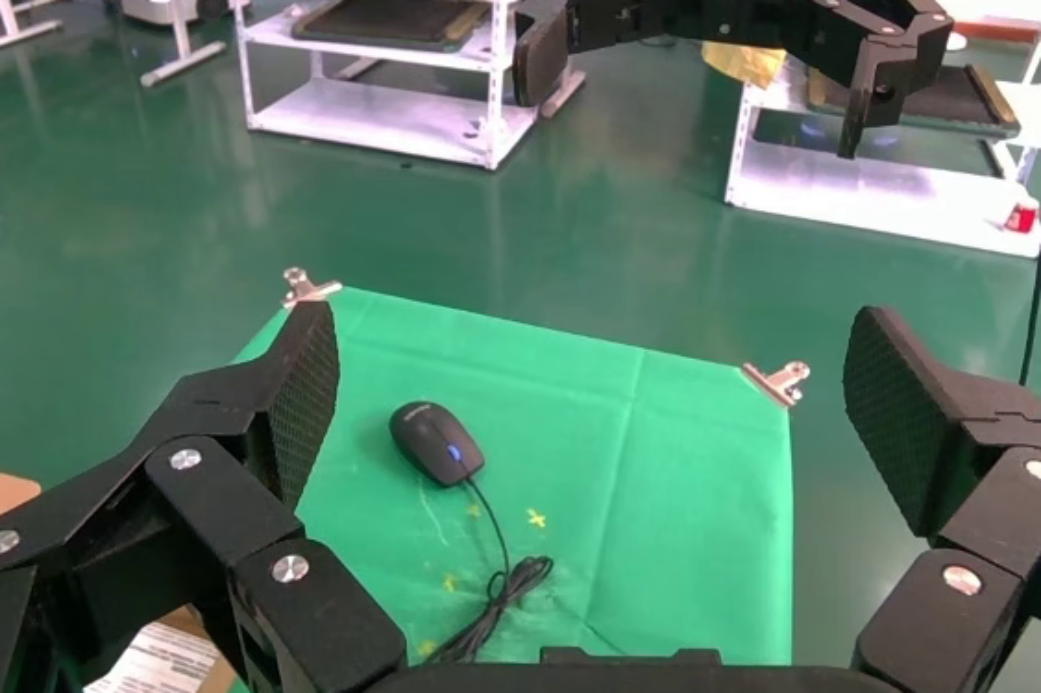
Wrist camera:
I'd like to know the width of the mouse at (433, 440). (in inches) About 2.2 in.
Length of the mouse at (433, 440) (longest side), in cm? I'd put the mouse at (433, 440) at 8.6 cm.
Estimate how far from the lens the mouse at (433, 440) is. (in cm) Roughly 72.4 cm from the viewpoint.
